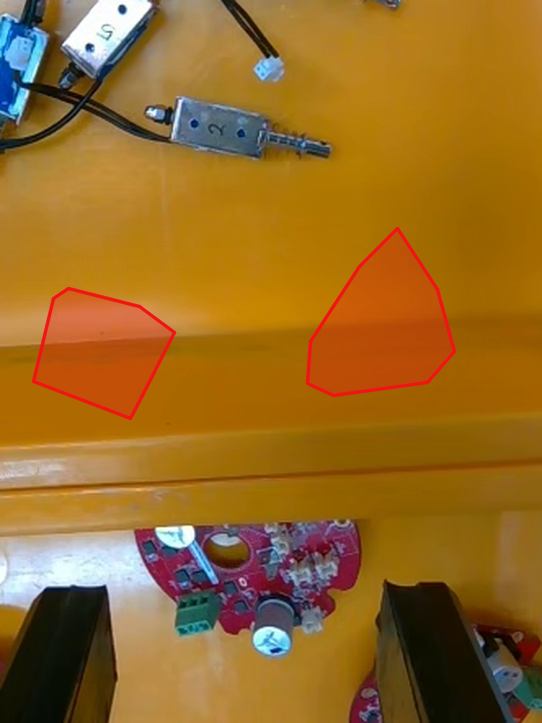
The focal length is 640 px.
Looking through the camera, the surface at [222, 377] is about 21.2 centimetres away.
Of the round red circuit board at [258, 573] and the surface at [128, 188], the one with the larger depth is the round red circuit board at [258, 573].
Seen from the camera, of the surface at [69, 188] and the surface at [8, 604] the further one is the surface at [8, 604].
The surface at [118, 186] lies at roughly 21.7 centimetres from the camera.
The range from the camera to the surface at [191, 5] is 19.5 centimetres.
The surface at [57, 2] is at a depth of 19.2 centimetres.
